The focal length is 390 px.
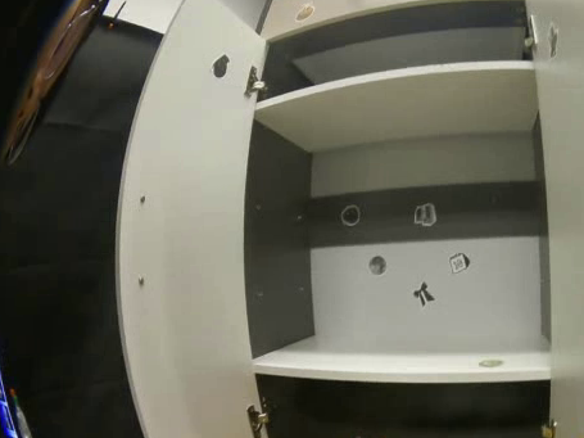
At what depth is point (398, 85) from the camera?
1.850 ft

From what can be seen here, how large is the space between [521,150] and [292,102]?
46.4 cm

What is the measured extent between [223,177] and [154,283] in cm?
23.2

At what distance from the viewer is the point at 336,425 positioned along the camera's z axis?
693 mm

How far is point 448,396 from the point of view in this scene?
642 mm

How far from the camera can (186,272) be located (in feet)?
1.83

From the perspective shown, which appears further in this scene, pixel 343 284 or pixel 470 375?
pixel 343 284

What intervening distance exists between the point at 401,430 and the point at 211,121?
2.377 feet

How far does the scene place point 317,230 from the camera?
903 millimetres

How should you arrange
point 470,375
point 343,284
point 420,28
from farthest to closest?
point 343,284 → point 420,28 → point 470,375

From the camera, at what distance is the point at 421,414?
26.05 inches

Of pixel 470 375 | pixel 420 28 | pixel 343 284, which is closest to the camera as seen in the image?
pixel 470 375

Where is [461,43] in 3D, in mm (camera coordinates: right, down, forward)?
(265, -415, 639)

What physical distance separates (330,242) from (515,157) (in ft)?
1.47

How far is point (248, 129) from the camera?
0.70 meters

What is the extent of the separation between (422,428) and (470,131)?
0.68 meters

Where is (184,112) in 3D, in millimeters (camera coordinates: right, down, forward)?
(-191, -193, 548)

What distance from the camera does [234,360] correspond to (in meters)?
0.61

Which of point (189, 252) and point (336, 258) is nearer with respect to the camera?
point (189, 252)

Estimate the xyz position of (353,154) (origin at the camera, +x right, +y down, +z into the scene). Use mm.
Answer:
(129, -166, 876)

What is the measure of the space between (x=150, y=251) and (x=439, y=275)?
22.19 inches

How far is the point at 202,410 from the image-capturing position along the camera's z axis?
0.51m

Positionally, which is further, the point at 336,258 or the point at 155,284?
the point at 336,258
